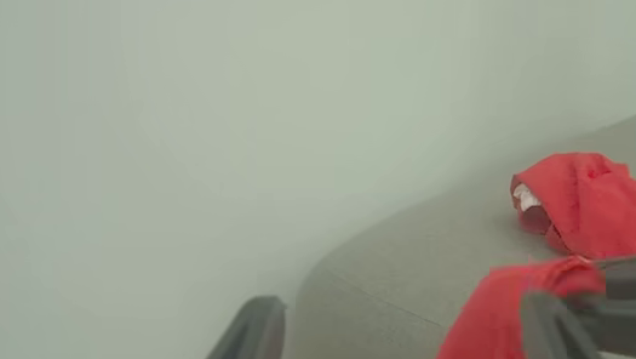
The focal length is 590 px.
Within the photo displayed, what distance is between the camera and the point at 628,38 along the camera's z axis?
1.317m

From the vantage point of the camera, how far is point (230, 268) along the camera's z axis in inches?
31.24

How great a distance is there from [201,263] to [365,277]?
0.234 m

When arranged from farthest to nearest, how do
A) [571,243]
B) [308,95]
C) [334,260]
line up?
1. [308,95]
2. [334,260]
3. [571,243]

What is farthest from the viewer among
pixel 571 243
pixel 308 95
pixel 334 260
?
pixel 308 95

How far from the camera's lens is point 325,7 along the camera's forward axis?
0.773 meters

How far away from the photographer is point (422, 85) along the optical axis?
0.929 m

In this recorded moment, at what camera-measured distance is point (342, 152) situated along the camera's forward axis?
0.872 meters

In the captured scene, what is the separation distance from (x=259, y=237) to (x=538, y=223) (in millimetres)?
382

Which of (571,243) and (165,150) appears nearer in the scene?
(571,243)

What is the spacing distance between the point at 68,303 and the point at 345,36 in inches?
18.15

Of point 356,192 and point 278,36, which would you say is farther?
point 356,192

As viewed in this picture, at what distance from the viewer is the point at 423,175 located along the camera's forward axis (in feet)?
3.315

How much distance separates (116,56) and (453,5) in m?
0.505

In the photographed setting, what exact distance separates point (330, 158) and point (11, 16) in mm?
417

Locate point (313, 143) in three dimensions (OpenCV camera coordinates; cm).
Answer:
(-0.3, -4.7, 82.6)

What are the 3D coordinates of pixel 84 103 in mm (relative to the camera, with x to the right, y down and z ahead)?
(-220, -70, 623)

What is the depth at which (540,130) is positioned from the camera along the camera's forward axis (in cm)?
120.9

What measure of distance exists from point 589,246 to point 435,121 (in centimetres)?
52.4

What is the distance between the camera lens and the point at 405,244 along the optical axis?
65.3 cm

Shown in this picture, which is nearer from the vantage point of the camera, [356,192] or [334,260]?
[334,260]

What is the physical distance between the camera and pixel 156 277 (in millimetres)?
724

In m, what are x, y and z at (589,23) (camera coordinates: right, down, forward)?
(0.553, -0.321, 1.189)
